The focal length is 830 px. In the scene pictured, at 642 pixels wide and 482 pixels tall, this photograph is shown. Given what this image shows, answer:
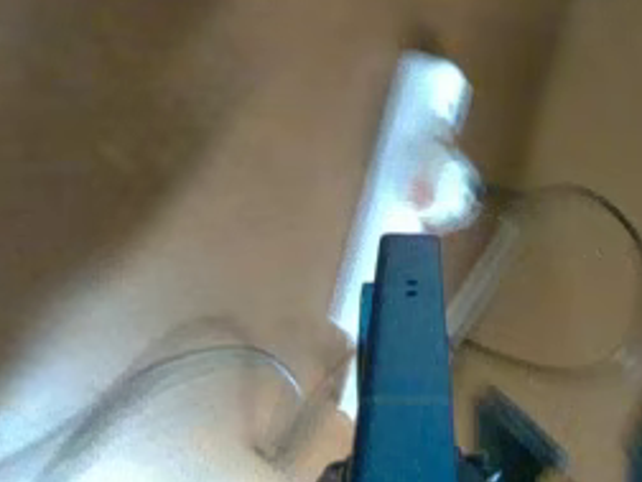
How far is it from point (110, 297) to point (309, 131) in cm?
16.0

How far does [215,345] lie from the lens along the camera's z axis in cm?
47.8

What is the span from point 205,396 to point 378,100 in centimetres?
21.9

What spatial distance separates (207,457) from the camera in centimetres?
51.9

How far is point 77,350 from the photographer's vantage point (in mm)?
378

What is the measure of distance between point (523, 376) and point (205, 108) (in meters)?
0.686

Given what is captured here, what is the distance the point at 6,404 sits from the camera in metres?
0.352

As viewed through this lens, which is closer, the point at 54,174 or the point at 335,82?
the point at 54,174

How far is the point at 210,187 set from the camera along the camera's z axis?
1.383 ft

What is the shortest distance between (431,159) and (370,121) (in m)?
0.049

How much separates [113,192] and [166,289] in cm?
7.4

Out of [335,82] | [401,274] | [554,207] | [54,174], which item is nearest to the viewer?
[401,274]

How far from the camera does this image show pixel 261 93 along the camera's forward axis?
43.0cm

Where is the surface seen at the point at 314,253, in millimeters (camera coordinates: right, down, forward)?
(-2, 8, 548)

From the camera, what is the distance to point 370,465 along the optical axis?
0.273 feet

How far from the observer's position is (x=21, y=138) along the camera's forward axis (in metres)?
0.310

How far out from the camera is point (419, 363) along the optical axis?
0.326 feet

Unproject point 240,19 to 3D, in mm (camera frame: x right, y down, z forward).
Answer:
(-37, -105, 394)

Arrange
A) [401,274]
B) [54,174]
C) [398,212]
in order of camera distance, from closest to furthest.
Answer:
[401,274] < [54,174] < [398,212]

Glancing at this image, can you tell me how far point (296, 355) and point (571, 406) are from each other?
49.1 centimetres

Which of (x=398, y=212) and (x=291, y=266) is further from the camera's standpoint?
(x=398, y=212)

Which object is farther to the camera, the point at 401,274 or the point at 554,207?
the point at 554,207

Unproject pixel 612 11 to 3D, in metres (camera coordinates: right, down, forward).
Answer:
(0.322, -0.253, 0.873)
